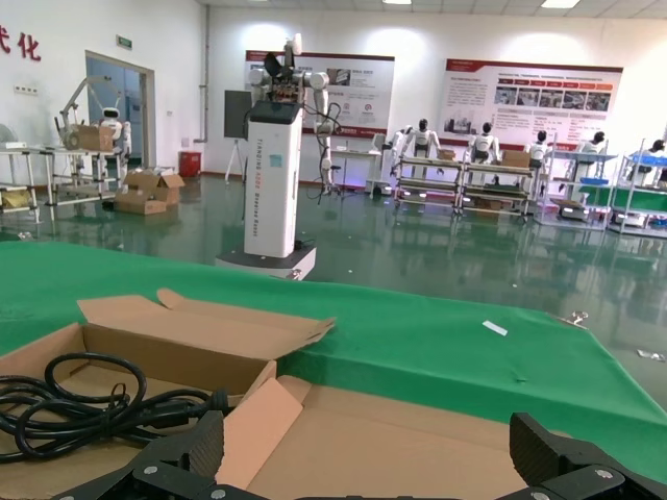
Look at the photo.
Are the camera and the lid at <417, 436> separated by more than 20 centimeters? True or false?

true

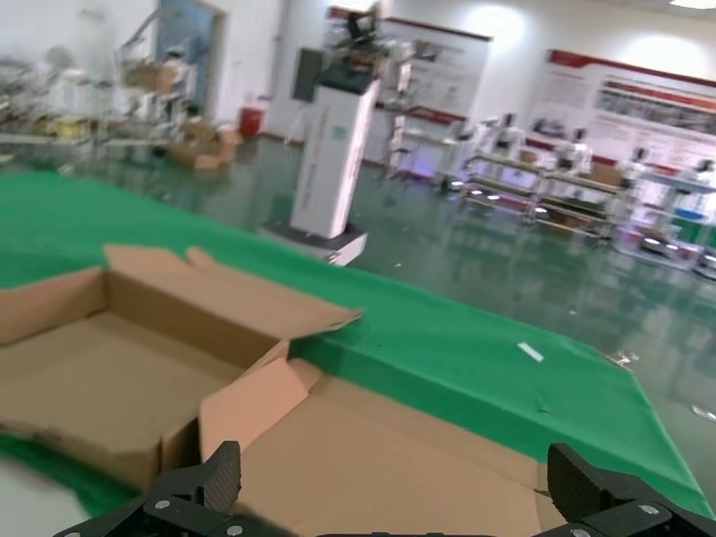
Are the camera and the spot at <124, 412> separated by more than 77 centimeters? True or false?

false

